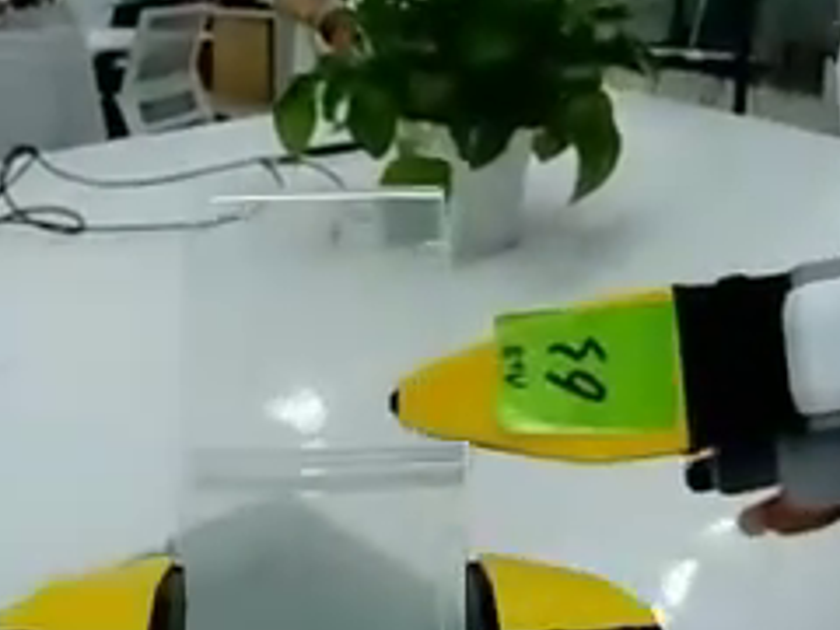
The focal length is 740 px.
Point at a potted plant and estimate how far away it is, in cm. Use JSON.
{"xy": [467, 78], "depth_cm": 61.3}
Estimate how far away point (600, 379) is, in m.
0.12
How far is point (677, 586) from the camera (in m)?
0.30
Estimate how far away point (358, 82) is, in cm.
65.5
